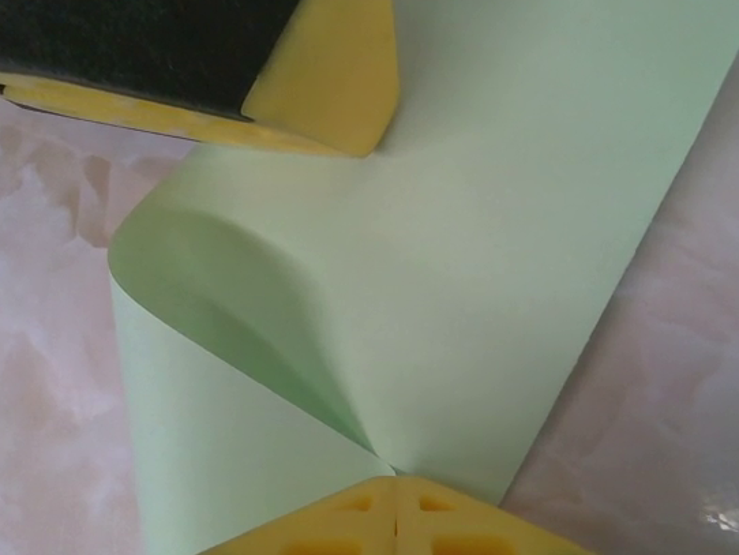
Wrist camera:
spatial distance the surface at (593, 107) to the surface at (302, 222): 0.060 m.
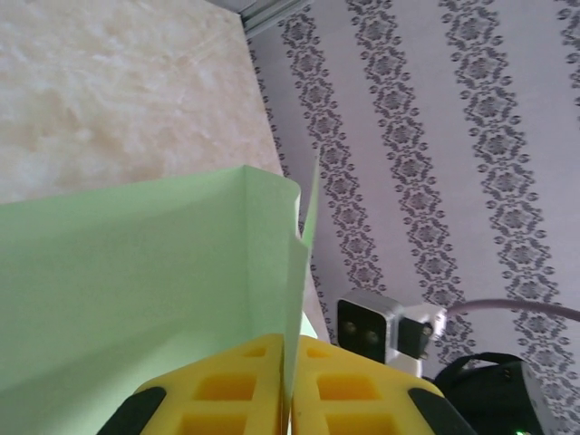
spatial distance the surface at (53, 39) to the surface at (345, 393): 0.399 m.
